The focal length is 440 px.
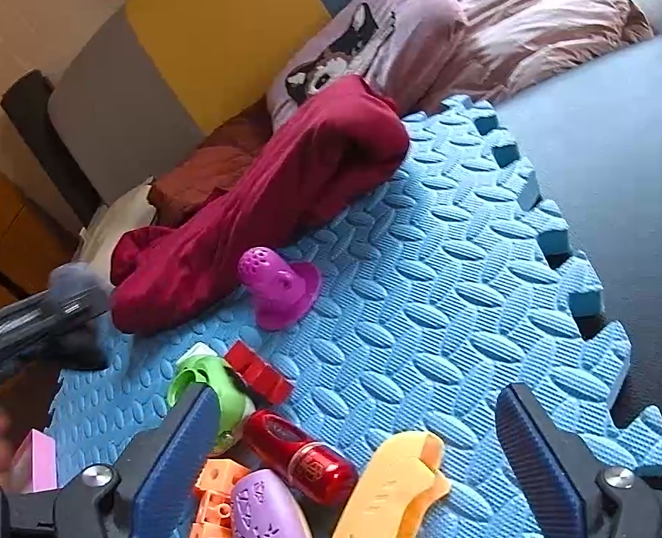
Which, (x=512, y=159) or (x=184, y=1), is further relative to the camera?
(x=184, y=1)

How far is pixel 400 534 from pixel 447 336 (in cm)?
10.5

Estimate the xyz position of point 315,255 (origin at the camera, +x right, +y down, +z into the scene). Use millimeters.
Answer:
(-11, -10, 320)

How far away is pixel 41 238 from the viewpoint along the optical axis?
4.336 ft

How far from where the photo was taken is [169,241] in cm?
42.3

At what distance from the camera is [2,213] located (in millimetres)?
1199

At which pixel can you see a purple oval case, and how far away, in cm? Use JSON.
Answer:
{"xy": [275, 537], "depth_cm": 16.5}

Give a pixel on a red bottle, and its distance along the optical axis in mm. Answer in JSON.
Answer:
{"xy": [301, 458], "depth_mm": 188}

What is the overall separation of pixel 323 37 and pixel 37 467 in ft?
2.51

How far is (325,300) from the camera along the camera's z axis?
0.936 feet

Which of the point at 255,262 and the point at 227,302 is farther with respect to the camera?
the point at 227,302

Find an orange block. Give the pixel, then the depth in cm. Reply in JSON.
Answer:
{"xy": [212, 504], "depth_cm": 20.4}

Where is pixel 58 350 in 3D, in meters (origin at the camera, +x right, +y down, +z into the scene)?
(-0.188, 0.055, 0.253)

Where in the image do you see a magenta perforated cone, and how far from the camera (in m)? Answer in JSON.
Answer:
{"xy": [278, 292], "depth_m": 0.285}

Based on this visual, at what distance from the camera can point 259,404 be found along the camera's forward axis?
25.6 centimetres

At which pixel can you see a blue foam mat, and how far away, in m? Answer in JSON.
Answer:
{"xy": [436, 270], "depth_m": 0.250}

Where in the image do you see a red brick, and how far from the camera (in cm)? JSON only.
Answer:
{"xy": [258, 375], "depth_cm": 23.3}

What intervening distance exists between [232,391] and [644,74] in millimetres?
378

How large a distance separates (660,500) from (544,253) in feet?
0.59

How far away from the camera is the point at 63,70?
3.422 ft

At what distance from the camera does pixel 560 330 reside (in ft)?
0.60

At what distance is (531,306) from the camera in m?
0.20
